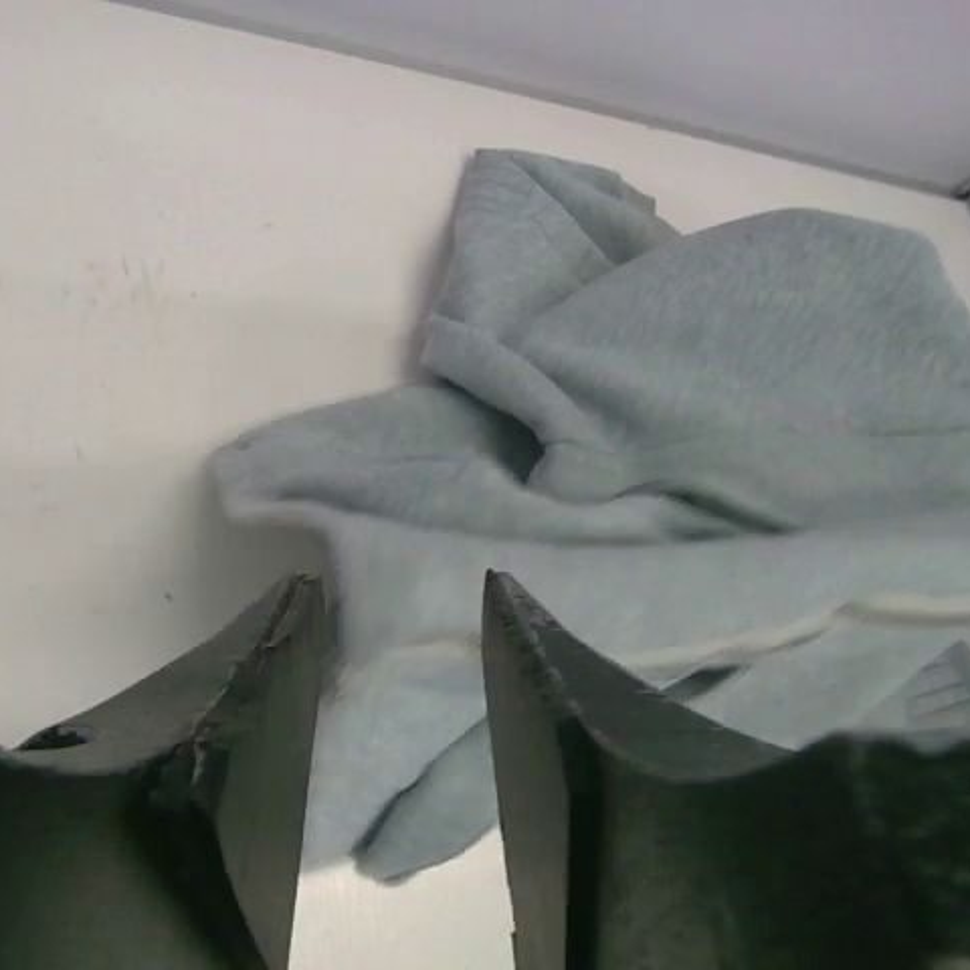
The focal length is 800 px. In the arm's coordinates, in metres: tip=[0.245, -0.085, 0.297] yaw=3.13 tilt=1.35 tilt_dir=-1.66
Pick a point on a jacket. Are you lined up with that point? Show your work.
Jacket: at (702, 403)
Going straight down, the gripper lands at: (208, 765)
Offset right in the picture ~ 0.250 m
Offset up in the picture ~ 0.205 m
Picture right, in the arm's axes = (cos(yaw), sin(yaw)) = (cos(3.13), sin(3.13)) = (-1.000, 0.012)
Picture up, in the arm's axes = (-sin(yaw), cos(yaw)) = (-0.012, -1.000)
Move = offset right * picture right + offset up * picture up = 0.250 * (-1.000, 0.012) + 0.205 * (-0.012, -1.000) = (-0.252, -0.202) m
New position = tip + move = (0.245, -0.085) + (-0.252, -0.202) = (-0.007, -0.287) m
Distance to move = sqrt((-0.252)**2 + (-0.202)**2) = 0.323 m
Lined up (within 0.02 m)? 0.323 >= 0.02, so no
